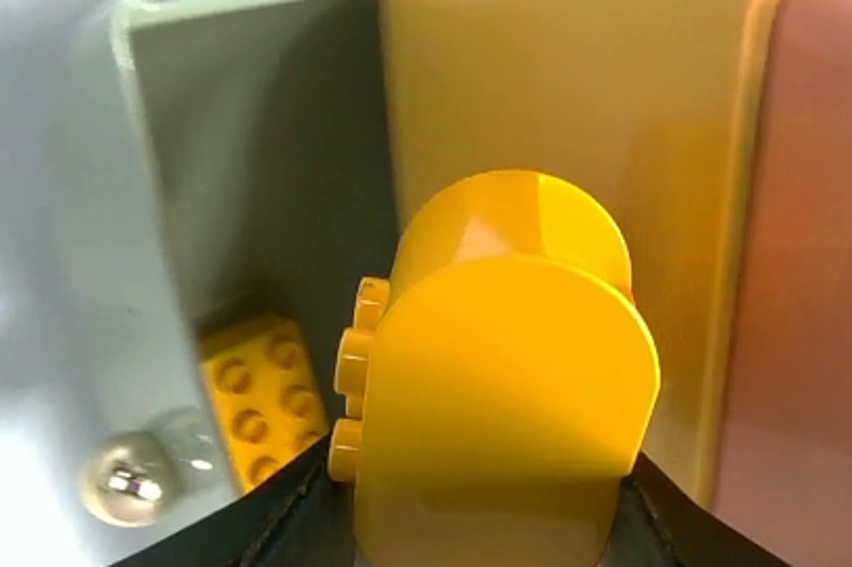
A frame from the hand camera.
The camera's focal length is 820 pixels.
I need to move sideways to line up with the yellow-orange lego @ (269,411), and the move is 2.5 inches to the left.
The remaining forward travel before the fingers are even with the yellow-orange lego @ (269,411) is 2.1 inches.
